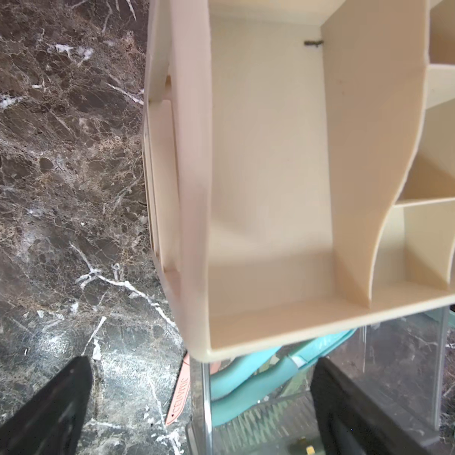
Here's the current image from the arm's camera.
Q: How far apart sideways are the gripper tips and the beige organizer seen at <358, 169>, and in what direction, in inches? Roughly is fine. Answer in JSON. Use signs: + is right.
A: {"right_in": 3}
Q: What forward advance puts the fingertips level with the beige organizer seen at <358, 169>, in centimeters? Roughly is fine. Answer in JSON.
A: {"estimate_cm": 6}
